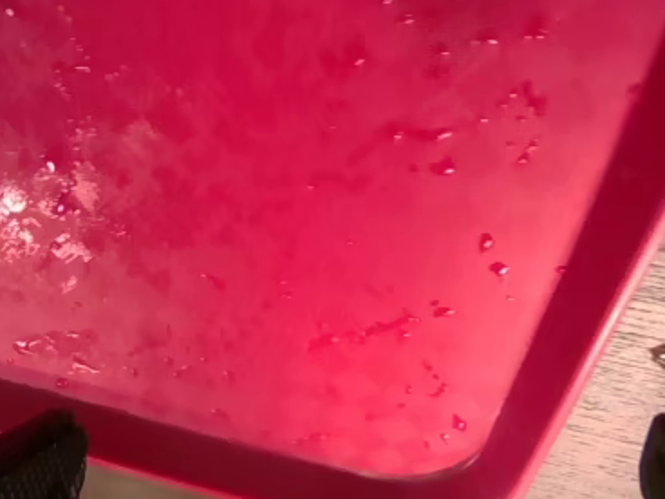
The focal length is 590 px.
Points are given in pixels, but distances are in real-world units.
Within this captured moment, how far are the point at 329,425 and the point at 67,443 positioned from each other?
129 millimetres

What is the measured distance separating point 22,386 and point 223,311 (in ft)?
0.33

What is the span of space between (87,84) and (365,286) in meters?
0.10

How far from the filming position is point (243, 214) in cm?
17.0

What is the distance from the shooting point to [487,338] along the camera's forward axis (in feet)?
0.58

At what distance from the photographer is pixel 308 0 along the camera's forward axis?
0.438 ft

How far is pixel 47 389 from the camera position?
0.771 ft

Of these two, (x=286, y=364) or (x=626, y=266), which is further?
(x=286, y=364)

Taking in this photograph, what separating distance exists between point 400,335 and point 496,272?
0.123 ft

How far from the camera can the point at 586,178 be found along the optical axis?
142mm

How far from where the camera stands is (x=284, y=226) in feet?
0.56

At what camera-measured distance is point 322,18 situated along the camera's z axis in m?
0.14

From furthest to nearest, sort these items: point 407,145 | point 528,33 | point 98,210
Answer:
point 98,210
point 407,145
point 528,33

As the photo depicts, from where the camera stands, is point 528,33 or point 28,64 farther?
point 28,64

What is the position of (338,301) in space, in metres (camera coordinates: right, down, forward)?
(0.002, 0.016, 0.180)

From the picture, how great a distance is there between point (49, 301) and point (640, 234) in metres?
0.19

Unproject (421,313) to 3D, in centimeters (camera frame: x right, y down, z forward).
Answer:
(2.7, 1.9, 17.6)

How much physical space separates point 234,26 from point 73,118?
0.06 meters

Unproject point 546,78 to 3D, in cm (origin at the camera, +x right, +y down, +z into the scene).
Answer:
(4.9, -3.9, 13.1)

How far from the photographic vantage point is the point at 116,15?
0.15m

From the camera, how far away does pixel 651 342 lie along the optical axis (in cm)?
16.7

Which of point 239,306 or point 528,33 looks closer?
point 528,33

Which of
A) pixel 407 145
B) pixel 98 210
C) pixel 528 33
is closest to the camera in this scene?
pixel 528 33
